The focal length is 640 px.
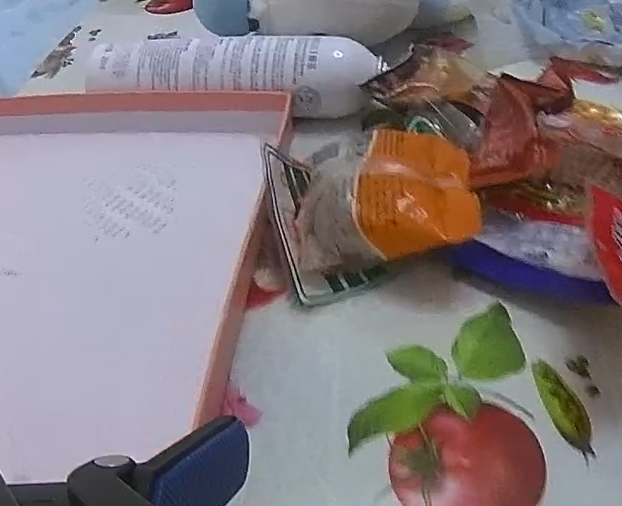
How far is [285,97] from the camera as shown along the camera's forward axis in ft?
1.422

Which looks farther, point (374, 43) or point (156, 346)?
point (374, 43)

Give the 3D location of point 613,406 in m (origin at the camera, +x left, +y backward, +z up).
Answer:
(-0.142, -0.275, -0.074)

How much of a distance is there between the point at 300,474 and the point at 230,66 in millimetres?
287

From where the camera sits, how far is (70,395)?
0.981ft

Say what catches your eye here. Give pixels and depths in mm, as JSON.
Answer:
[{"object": "snacks", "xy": [519, 184], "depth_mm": 352}]

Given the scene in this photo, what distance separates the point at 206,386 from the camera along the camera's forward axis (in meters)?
0.262

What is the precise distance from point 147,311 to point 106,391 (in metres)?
0.053

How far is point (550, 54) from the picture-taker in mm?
515

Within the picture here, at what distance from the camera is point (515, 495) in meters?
0.248

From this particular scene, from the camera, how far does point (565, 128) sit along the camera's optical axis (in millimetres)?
403

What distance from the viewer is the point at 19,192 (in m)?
0.422

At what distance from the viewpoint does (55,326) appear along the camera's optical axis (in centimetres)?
33.3

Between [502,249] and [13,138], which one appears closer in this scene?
[502,249]

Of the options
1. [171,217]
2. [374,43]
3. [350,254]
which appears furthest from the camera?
[374,43]

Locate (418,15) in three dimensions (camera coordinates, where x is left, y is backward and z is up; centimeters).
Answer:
(-8.5, -51.4, 20.3)

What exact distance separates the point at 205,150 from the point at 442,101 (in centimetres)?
16.5

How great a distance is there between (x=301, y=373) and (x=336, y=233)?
7.6cm
